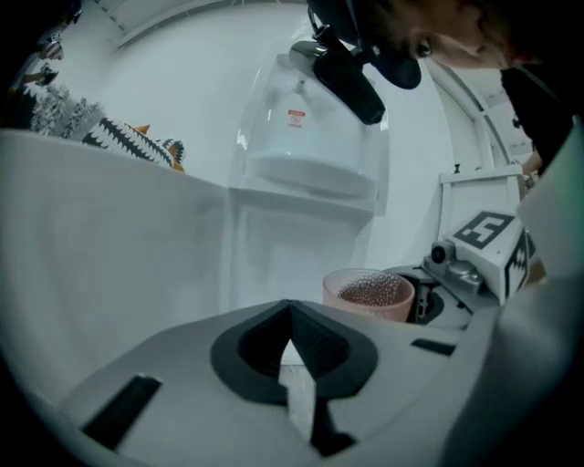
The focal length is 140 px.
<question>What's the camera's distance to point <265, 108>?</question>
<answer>Approximately 20.6 cm</answer>
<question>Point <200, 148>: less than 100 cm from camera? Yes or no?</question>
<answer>Yes</answer>
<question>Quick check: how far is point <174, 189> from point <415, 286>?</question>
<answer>Approximately 28.1 cm</answer>
